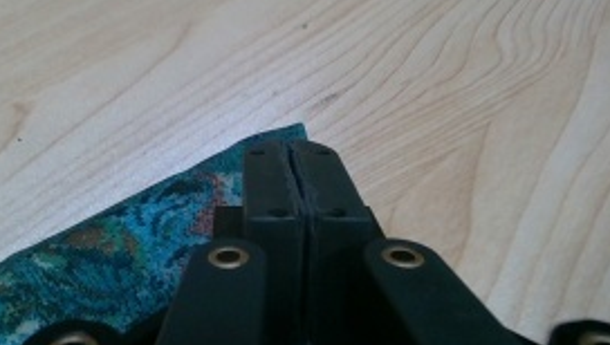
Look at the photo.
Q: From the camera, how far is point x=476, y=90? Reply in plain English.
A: The distance between the lens and point x=476, y=90 is 19.1 centimeters.
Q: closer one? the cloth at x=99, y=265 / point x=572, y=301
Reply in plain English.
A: Of the cloth at x=99, y=265 and point x=572, y=301, nearest the camera position is the cloth at x=99, y=265.
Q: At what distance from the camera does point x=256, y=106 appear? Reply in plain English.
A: From the look of it, point x=256, y=106 is 16.2 centimeters from the camera.
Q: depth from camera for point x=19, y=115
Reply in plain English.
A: The scene depth at point x=19, y=115 is 13.9 centimeters.
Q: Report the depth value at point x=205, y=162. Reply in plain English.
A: The estimated depth of point x=205, y=162 from the camera is 14.8 centimeters.
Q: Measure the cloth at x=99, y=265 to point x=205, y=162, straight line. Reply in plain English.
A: The actual distance between the cloth at x=99, y=265 and point x=205, y=162 is close to 5.0 centimeters.
